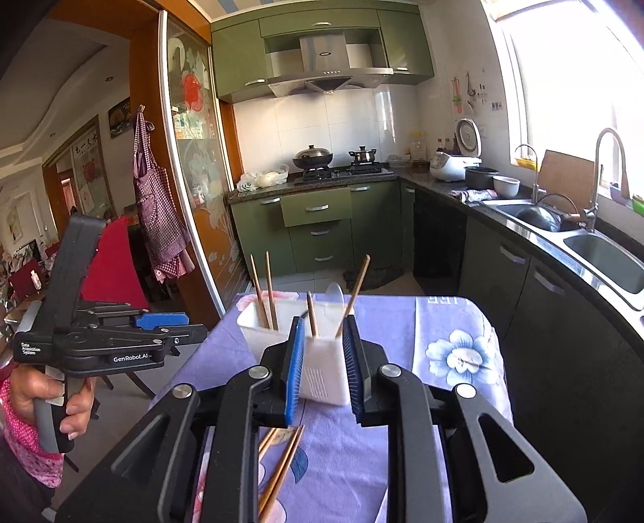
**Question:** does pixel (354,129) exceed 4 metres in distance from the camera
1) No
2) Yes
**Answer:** 1

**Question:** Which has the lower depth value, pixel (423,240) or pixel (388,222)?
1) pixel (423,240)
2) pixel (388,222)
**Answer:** 1

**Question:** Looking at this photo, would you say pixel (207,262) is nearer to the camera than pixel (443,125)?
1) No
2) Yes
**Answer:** 2

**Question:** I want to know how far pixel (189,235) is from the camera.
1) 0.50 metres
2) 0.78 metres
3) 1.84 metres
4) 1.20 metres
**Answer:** 4

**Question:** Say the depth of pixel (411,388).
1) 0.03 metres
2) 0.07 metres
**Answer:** 2

